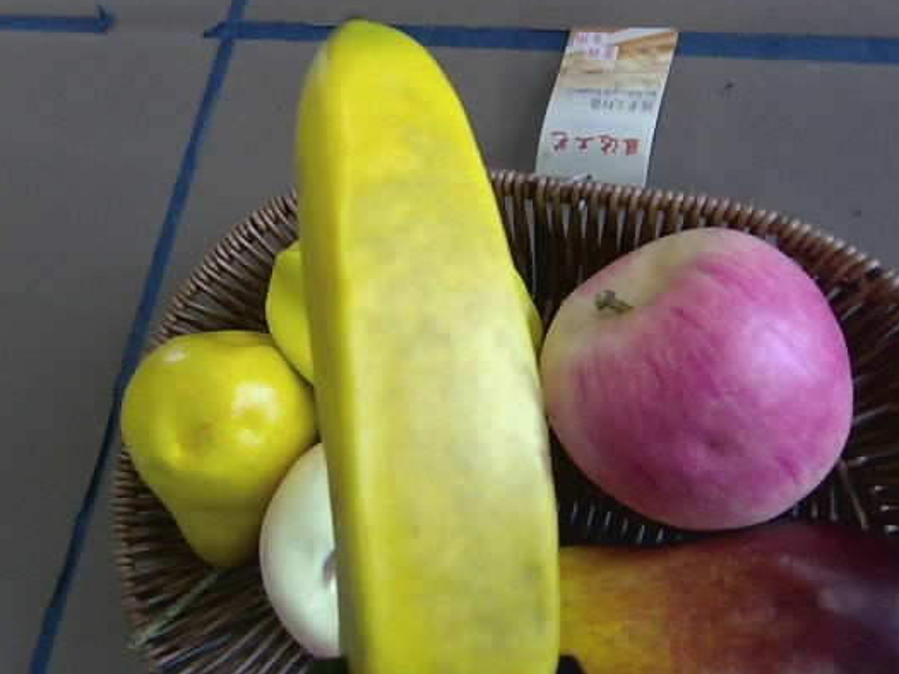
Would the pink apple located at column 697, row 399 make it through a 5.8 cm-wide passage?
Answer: No.
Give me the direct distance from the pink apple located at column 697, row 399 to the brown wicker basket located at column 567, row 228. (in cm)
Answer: Approx. 9 cm.
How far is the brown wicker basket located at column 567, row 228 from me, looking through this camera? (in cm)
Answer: Approx. 28 cm.
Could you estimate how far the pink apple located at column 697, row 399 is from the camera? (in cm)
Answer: Approx. 20 cm.
